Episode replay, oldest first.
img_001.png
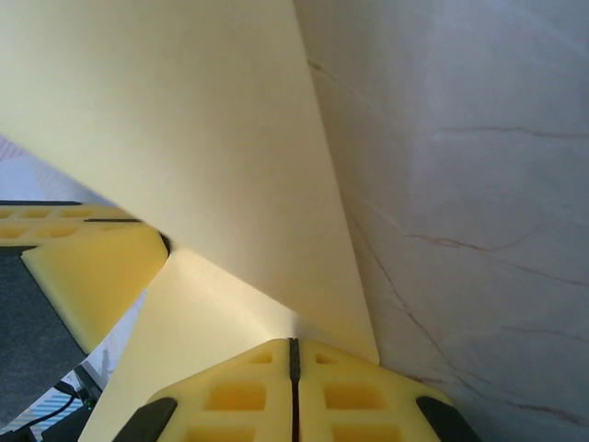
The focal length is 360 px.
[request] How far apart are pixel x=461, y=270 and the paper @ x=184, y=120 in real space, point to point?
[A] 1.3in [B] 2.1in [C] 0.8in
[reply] [B] 2.1in
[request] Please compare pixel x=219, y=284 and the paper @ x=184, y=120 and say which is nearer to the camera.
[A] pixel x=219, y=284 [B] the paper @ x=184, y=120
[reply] [B] the paper @ x=184, y=120
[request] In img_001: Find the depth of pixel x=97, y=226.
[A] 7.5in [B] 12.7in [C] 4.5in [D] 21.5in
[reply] [C] 4.5in
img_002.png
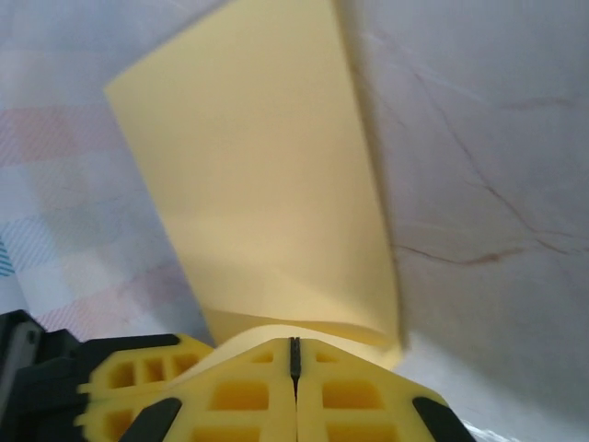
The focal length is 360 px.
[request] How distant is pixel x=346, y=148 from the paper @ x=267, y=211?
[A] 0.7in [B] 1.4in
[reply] [B] 1.4in
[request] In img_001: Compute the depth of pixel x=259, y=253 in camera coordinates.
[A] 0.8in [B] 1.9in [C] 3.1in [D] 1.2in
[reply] [C] 3.1in
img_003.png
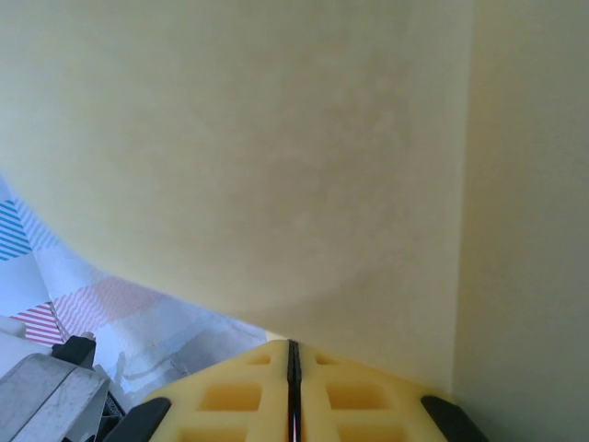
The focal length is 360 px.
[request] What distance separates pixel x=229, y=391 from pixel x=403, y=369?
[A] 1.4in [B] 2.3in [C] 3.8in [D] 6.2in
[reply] [A] 1.4in
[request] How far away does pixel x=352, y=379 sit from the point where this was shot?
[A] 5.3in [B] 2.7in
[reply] [B] 2.7in
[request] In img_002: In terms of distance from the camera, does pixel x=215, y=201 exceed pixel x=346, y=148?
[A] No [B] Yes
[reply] [B] Yes
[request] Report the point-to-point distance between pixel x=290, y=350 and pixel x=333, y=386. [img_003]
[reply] 0.6in
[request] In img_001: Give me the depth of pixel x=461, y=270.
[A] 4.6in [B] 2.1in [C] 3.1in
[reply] [B] 2.1in
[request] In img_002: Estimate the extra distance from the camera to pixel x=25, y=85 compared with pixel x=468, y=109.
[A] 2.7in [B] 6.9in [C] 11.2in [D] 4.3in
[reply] [B] 6.9in
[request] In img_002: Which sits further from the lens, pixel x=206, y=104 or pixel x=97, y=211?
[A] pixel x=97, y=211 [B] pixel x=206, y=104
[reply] [A] pixel x=97, y=211
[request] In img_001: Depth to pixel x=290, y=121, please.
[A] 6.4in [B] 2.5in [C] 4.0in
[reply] [B] 2.5in
